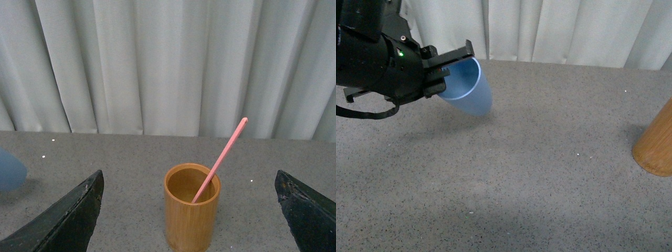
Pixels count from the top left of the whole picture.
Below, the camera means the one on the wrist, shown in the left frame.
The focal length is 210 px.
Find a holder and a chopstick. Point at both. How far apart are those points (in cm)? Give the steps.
Holder: pixel (191, 226), depth ~ 29.5 cm
Chopstick: pixel (220, 157), depth ~ 30.4 cm
Gap across the image ~ 10.5 cm
Depth gap = 30.4 - 29.5 = 0.9 cm
Straight-line distance = sqrt(gap across the image**2 + depth gap**2) = sqrt(10.5**2 + 0.9**2) = 10.5 cm
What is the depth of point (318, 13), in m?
0.505
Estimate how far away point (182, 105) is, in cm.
58.5
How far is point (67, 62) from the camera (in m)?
0.519
